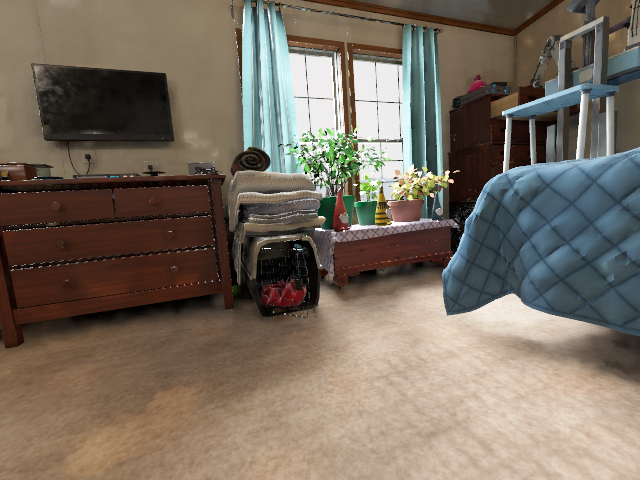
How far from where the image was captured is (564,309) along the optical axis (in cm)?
104.1

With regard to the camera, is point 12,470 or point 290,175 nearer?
point 12,470

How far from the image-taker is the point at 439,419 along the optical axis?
81.1 cm

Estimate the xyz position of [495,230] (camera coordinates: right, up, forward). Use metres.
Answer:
(0.769, 0.042, 1.296)

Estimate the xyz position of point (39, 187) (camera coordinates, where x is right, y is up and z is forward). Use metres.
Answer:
(-1.460, 0.273, 1.540)

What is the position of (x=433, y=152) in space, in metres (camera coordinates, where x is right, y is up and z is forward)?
(1.074, 0.828, 2.802)

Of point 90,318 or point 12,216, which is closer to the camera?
point 12,216

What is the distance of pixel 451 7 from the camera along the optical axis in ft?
8.916

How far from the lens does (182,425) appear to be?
857 millimetres

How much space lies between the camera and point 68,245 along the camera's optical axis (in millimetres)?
1534

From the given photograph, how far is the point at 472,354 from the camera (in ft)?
3.695

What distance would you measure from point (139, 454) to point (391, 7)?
134.06 inches

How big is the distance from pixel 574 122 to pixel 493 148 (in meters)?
0.948

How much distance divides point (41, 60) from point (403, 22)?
2.796m

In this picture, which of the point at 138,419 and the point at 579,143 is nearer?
the point at 138,419

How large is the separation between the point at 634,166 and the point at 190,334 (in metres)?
1.828

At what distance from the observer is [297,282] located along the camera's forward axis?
145.9 centimetres

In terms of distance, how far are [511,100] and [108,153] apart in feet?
10.013

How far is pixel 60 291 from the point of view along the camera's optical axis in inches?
60.62

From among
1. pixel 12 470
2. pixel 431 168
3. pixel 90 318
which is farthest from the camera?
pixel 431 168

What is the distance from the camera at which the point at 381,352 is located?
1188 millimetres

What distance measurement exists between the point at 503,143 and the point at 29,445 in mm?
3256

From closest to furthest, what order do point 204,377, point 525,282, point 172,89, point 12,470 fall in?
1. point 12,470
2. point 204,377
3. point 525,282
4. point 172,89
